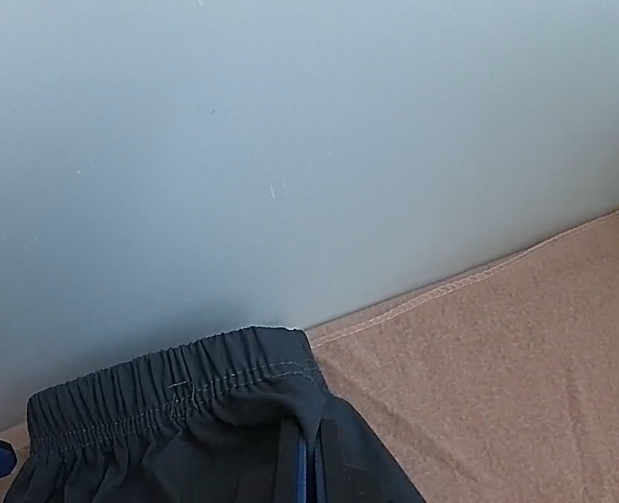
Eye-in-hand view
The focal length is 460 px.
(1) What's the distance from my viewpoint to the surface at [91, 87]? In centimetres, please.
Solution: 13.7 centimetres
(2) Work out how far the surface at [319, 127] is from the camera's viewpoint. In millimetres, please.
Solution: 179 millimetres
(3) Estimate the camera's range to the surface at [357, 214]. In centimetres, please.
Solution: 21.2 centimetres
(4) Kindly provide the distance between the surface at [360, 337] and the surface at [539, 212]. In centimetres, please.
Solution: 13.3 centimetres
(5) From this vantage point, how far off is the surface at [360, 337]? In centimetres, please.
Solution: 23.9 centimetres
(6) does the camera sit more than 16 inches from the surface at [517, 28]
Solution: No
